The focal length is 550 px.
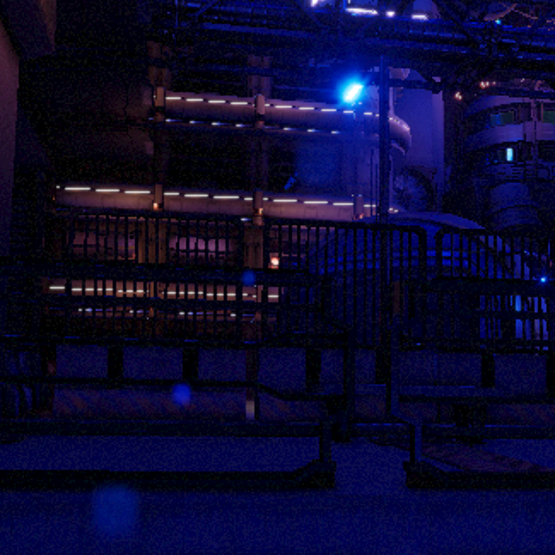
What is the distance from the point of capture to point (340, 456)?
5206mm

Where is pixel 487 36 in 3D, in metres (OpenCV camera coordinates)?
(6.44, -7.45, 18.85)

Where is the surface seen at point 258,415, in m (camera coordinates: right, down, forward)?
(-0.28, 1.88, 7.18)

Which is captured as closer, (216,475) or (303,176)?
(216,475)

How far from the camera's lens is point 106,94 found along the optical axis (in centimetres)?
1924

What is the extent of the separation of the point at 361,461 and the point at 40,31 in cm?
647

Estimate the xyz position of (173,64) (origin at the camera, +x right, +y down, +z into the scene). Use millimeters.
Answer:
(-3598, -7020, 18696)

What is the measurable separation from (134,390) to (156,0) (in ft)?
44.9

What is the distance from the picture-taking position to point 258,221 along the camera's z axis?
26822 millimetres

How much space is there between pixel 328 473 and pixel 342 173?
26.9 metres

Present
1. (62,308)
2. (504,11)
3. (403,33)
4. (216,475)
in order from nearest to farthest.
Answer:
(216,475)
(403,33)
(62,308)
(504,11)

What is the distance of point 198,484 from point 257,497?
34 centimetres

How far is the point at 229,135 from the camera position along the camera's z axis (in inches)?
1110

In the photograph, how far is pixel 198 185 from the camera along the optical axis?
89.6 feet

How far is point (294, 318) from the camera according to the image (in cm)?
1543

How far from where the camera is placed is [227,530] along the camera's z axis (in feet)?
9.18

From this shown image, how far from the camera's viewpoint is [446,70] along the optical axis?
1974 centimetres

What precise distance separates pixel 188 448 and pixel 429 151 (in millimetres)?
37487

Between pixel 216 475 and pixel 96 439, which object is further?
pixel 96 439

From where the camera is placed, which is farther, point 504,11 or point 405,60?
point 504,11

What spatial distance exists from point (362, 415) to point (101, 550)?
17.3 ft

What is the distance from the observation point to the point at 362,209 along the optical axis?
2790 centimetres

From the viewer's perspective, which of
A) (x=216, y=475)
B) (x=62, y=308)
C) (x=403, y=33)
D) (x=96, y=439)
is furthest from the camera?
(x=62, y=308)
